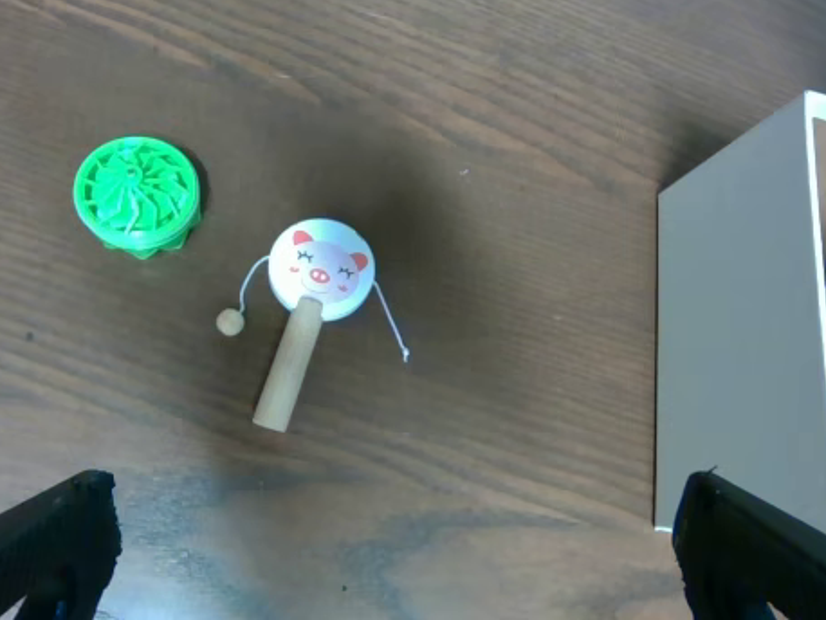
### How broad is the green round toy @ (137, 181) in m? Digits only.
0.051

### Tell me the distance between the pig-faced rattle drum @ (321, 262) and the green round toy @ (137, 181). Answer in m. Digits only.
0.087

